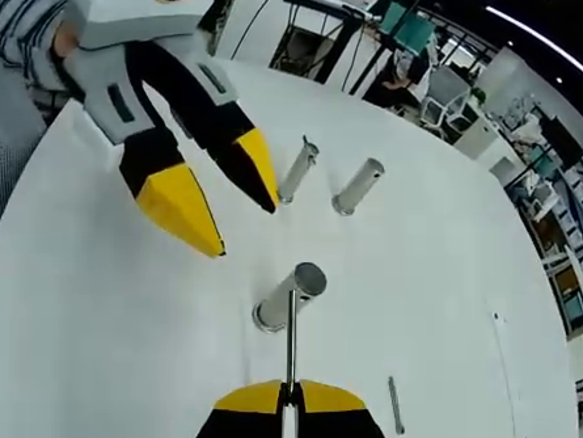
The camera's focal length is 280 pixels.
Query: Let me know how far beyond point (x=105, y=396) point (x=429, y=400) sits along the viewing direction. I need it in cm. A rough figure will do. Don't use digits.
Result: Eight centimetres.
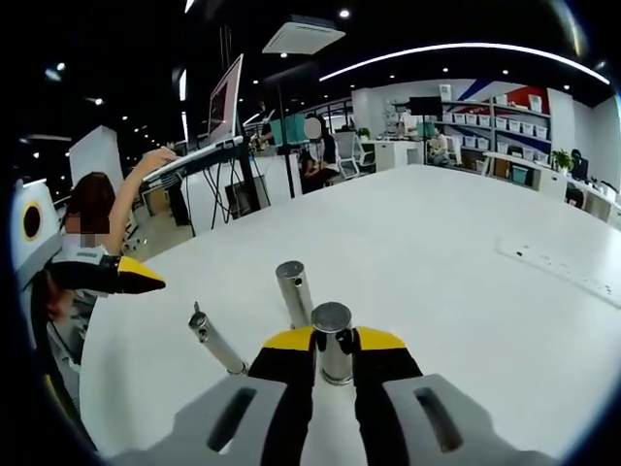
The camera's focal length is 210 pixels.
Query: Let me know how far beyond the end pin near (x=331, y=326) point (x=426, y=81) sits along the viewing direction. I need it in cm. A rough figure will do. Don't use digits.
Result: Three hundred forty-seven centimetres.
